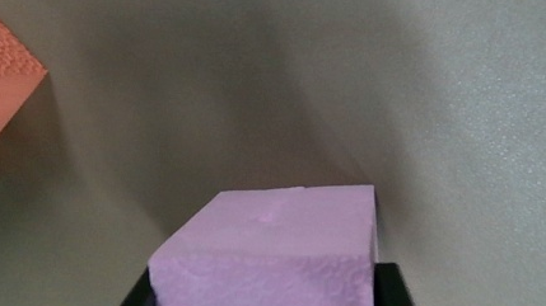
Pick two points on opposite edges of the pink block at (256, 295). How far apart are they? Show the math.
Actual span ≈ 5.6 cm
Endpoints: (157, 295), (372, 295)
Span in the image = 372 - 157 = 215 px
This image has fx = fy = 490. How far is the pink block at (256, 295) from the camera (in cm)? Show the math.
Depth = focal length · actual span / span in the image = 490 · 5.6 / 215 = 12.8 cm
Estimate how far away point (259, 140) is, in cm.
18.7
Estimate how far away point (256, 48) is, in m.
0.183
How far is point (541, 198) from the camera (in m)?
0.174
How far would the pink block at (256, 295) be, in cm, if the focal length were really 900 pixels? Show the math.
Depth = focal length · actual span / span in the image = 900 · 5.6 / 215 = 23.4 cm
